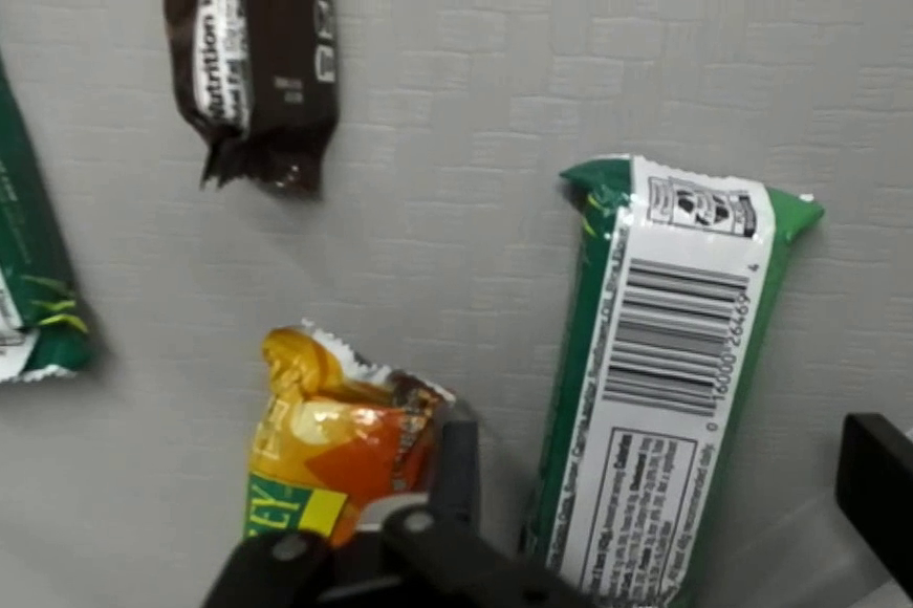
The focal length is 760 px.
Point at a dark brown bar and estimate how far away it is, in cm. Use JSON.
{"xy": [260, 84], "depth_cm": 14.6}
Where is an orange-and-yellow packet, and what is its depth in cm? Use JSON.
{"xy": [334, 441], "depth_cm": 17.1}
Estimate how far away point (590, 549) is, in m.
0.180
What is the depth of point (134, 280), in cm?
18.8
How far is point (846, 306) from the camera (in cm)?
18.0
